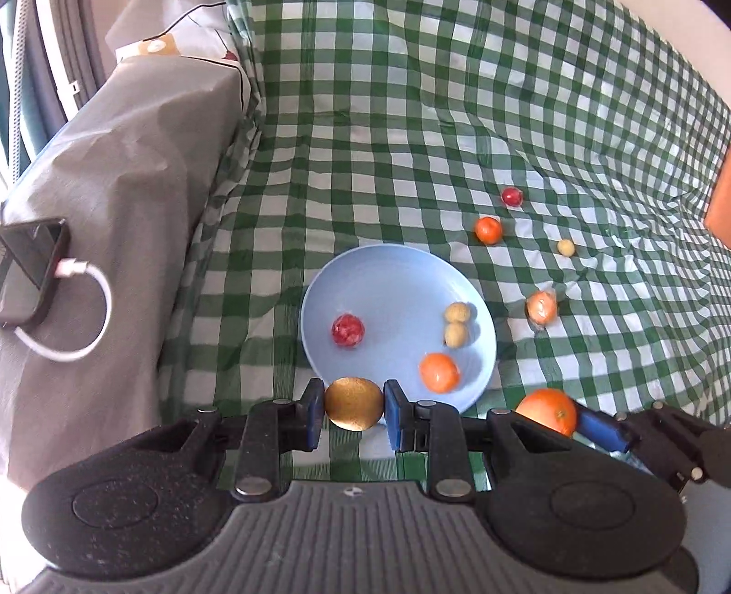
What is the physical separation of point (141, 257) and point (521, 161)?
570 millimetres

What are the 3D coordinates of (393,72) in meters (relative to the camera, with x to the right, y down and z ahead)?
(0.063, -0.383, 0.468)

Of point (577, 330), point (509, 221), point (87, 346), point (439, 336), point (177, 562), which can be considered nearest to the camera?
point (177, 562)

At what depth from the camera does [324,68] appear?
0.460 meters

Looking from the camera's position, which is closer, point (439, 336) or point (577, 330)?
point (439, 336)

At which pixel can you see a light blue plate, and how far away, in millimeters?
(402, 278), 372 millimeters

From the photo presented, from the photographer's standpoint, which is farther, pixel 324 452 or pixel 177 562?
pixel 324 452

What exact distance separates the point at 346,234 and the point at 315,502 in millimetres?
365

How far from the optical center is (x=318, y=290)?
1.089ft

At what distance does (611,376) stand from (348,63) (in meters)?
0.614

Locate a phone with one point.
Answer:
(32, 270)

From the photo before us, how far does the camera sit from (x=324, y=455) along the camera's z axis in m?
0.270

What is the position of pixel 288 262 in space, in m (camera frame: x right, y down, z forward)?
(-0.074, -0.046, 0.368)

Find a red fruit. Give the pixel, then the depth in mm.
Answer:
(348,329), 312 mm

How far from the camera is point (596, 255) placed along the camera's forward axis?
45.9 cm

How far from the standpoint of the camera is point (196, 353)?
0.291 metres

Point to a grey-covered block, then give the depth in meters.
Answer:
(136, 182), 0.224 meters

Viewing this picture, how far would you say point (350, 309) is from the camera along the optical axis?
344 mm

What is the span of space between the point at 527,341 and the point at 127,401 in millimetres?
397

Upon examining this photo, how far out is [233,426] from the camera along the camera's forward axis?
3.54 inches

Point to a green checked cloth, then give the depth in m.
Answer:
(411, 114), 0.506 m

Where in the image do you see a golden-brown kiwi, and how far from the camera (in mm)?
(354, 392), 129 mm

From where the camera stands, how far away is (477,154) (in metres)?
0.516
